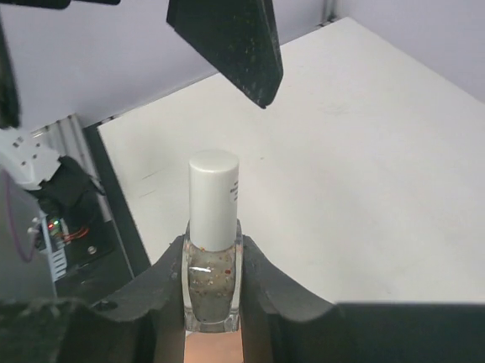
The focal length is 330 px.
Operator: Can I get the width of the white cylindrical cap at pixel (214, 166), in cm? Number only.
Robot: 1.4
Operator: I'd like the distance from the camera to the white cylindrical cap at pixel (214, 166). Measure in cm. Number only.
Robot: 9.6
